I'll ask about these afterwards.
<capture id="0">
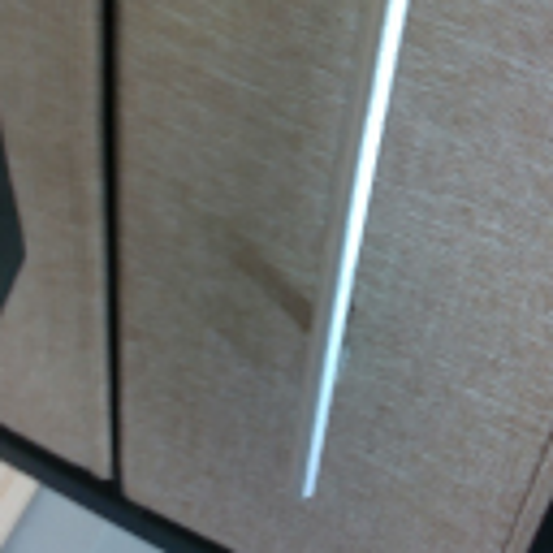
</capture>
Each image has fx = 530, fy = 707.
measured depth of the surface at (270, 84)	184 mm.
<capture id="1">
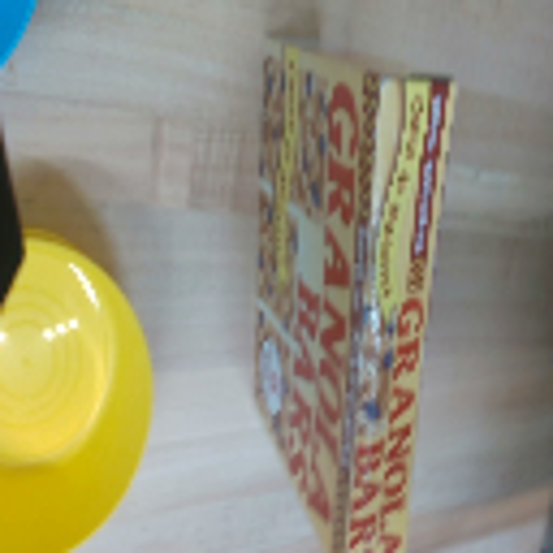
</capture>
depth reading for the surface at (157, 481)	336 mm.
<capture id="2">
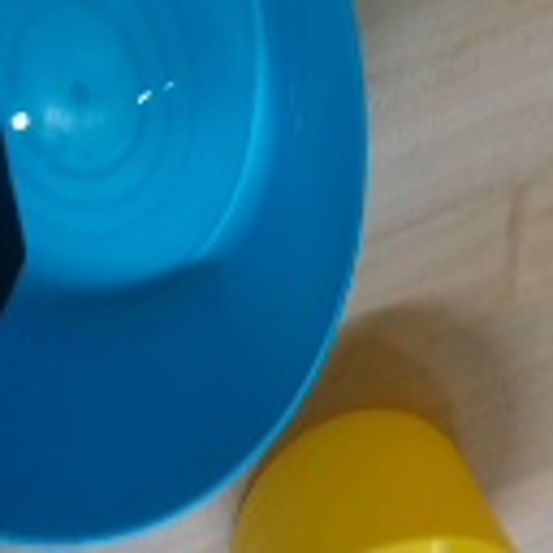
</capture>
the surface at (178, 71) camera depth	129 mm.
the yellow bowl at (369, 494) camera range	159 mm.
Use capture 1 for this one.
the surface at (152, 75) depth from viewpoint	277 mm.
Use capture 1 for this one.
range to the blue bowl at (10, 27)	220 mm.
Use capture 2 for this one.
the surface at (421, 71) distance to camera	139 mm.
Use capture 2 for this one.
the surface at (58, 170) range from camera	135 mm.
